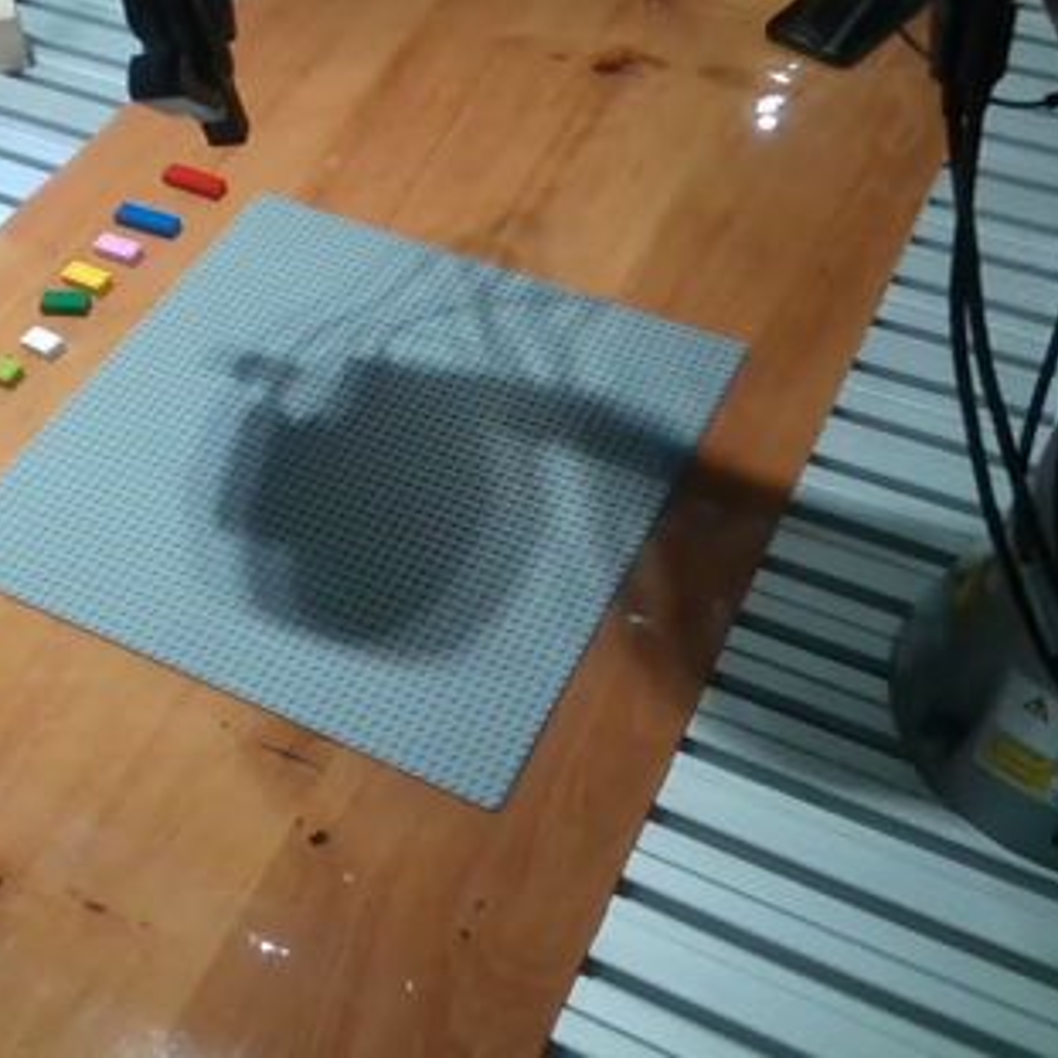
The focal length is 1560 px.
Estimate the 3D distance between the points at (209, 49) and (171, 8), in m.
0.036
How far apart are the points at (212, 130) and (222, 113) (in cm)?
1.0
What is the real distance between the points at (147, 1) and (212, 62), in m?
0.059
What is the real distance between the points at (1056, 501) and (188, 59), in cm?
46.4
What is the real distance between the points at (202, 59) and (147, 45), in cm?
4.5
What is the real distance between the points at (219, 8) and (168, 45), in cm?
4.4
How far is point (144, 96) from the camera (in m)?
0.753
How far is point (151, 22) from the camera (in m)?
0.743
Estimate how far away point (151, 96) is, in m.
0.755
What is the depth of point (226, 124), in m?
0.828
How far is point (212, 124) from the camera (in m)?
0.821
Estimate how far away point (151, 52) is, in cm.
74.4
